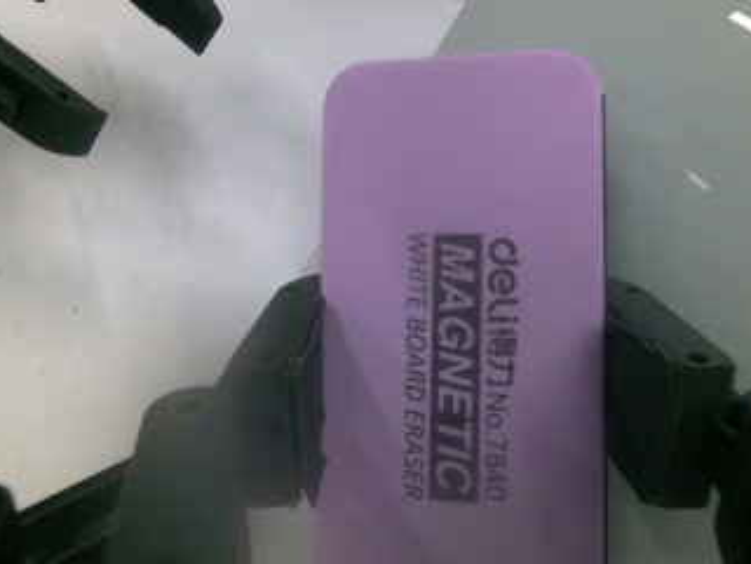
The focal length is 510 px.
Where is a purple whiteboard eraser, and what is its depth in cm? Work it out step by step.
Pixel: (463, 240)
Opposite edges: (327, 307), (601, 307)
Size in pixels = 601 − 327 = 274 px
Real size ≈ 4.6 cm
Depth = focal length × real size ÷ size in pixels = 510 × 4.6 ÷ 274 = 8.6 cm
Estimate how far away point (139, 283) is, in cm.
19.0
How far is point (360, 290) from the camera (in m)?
0.088
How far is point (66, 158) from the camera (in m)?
0.224
